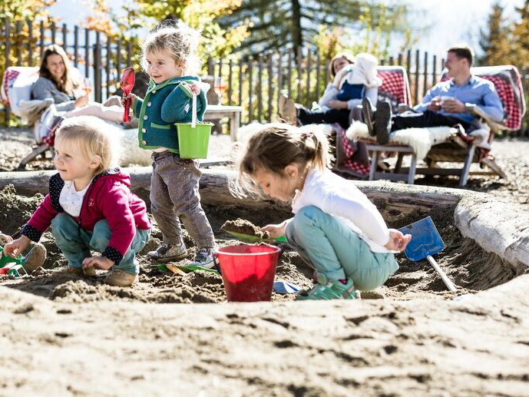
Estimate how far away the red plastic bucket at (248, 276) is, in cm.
295.7
